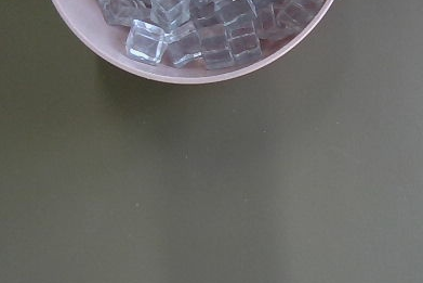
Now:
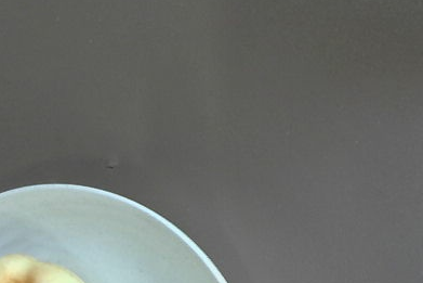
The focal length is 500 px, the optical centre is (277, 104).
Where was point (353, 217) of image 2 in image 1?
[9, 215]
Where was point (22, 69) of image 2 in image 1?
out of view
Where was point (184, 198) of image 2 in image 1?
out of view
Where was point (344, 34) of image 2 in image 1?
[14, 106]
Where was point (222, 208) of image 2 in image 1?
out of view
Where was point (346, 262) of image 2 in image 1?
[3, 240]
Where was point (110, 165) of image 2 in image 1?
out of view
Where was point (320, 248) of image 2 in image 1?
out of view
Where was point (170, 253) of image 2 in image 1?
out of view
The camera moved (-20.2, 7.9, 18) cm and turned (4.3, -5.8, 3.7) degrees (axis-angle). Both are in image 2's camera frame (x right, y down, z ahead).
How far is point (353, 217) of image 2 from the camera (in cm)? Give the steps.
Match in image 1: (9, 215)
Lens distortion: small
With the camera's turn undone = (9, 215) rotated by (-4.3, 5.8, -3.7) degrees = (75, 264)
Parallax in x = 75 - 353 = -278 px
Pixels from centre = 75 - 277 = -202 px
Depth = (focal length * move right - pixels from centre * move ahead) / parallax = (500 * (-20.2) - (-202) * 18) / (-278) = (-10100 - (-3636)) / (-278) = -6464 / (-278) = 23.3 cm
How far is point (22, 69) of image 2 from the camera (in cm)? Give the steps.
Match in image 1: out of view, so can't triangulate
Estimated depth ~ 27.6 cm
